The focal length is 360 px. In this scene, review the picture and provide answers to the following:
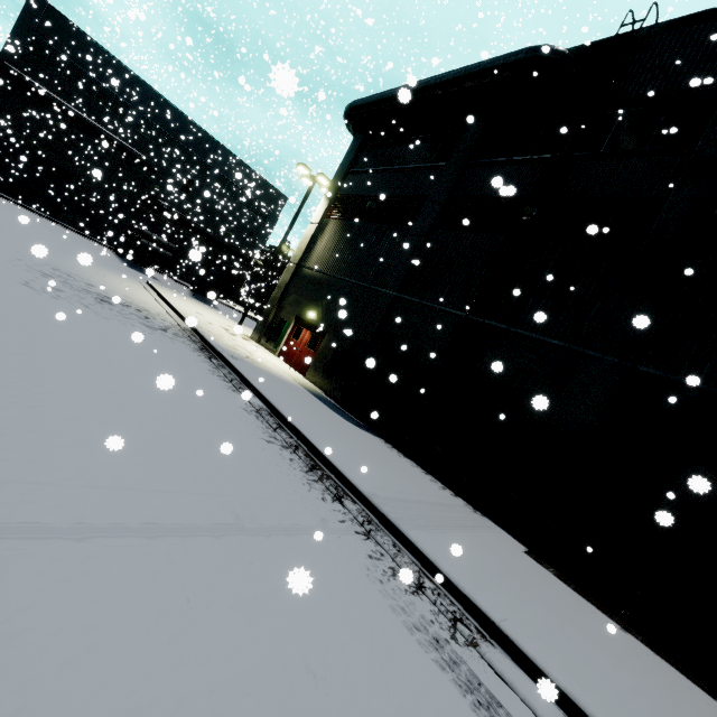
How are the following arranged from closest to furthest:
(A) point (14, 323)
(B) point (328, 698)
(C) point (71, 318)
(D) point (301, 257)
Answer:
(B) point (328, 698) < (A) point (14, 323) < (C) point (71, 318) < (D) point (301, 257)

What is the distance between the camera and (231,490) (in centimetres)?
489

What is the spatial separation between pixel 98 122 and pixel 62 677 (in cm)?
4343

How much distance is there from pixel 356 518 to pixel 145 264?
3575 cm

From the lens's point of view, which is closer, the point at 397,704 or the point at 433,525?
the point at 397,704

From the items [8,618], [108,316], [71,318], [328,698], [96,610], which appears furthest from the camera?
[108,316]

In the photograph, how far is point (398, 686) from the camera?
3213 mm

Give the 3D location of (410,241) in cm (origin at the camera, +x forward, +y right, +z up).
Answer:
(1448, 210, 473)

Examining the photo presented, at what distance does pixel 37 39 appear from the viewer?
28422 millimetres

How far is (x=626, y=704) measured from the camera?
4273mm

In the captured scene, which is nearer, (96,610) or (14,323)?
(96,610)

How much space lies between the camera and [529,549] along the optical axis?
841 centimetres

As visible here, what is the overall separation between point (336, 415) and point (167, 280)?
28773 mm

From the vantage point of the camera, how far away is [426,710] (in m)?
3.10

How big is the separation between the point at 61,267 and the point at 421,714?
17467 millimetres

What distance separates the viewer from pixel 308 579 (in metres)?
1.64

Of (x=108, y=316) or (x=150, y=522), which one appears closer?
(x=150, y=522)

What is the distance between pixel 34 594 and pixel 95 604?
383 mm

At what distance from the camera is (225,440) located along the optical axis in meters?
6.34

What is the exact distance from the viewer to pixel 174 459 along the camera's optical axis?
4.89 meters

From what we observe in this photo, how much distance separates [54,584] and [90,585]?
0.22m

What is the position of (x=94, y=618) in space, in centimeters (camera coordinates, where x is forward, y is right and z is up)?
(248, -182, -180)

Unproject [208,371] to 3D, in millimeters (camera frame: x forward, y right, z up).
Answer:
(10219, -4263, -367)
